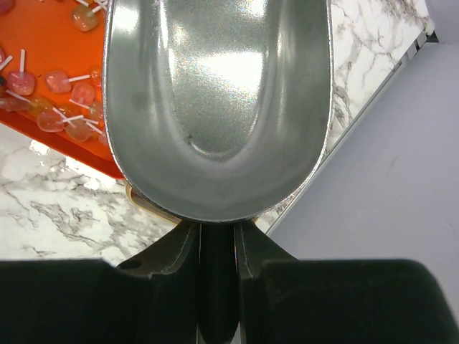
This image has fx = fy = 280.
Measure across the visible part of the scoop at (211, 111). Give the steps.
Real size: about 8.0 cm
Edges: (105, 111), (331, 111)
Size in the image = 331 - 105 = 226 px
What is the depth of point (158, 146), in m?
0.11
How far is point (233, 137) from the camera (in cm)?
11.6
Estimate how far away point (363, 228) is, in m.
0.44
